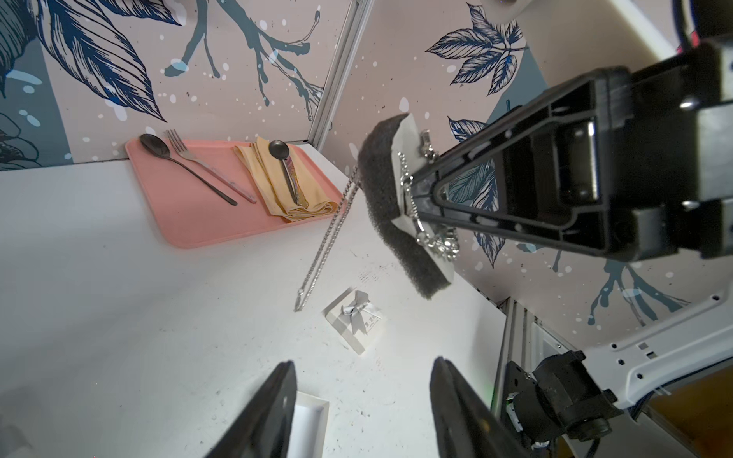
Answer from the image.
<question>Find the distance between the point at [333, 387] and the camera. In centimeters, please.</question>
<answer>34.6</answer>
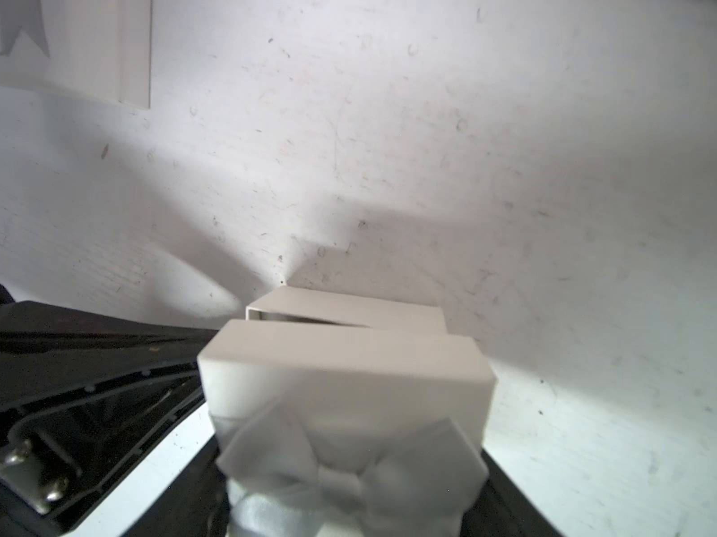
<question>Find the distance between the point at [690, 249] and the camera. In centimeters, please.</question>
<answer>10.6</answer>
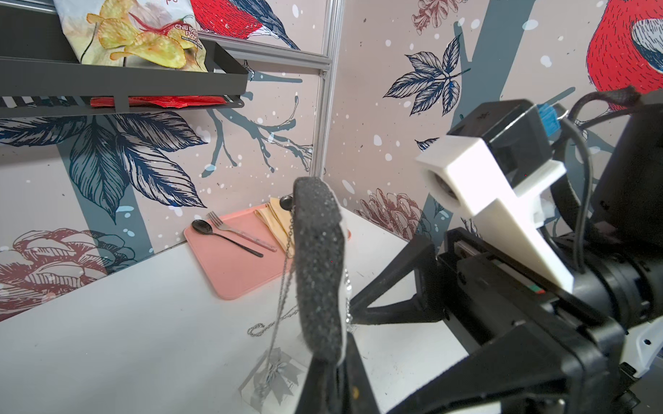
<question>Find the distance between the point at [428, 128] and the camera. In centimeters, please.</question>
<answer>67.4</answer>
